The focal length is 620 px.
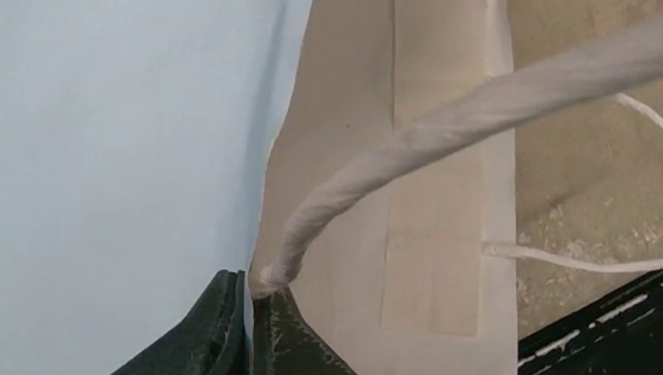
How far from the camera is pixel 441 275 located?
10.91 inches

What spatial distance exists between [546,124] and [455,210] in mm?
97

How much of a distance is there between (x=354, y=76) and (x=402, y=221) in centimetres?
6.8

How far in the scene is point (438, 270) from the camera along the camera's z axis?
277mm

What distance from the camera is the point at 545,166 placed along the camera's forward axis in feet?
1.109

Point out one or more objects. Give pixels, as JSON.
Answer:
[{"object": "white cord handle", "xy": [565, 79]}]

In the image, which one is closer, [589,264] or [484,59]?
[484,59]

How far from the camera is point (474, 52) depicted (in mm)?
275

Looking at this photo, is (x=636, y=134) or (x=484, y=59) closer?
(x=484, y=59)

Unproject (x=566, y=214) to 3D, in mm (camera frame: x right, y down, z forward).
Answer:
(125, 14, 338)

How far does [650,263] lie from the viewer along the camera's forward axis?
1.106 ft

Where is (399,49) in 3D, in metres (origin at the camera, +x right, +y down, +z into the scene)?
(0.030, -0.061, 0.274)

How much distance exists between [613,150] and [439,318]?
14.3cm

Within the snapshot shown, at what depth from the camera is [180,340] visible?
9.5 centimetres

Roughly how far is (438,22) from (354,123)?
0.058 metres

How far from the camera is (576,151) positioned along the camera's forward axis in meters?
0.339

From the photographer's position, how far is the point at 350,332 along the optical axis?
0.905 ft
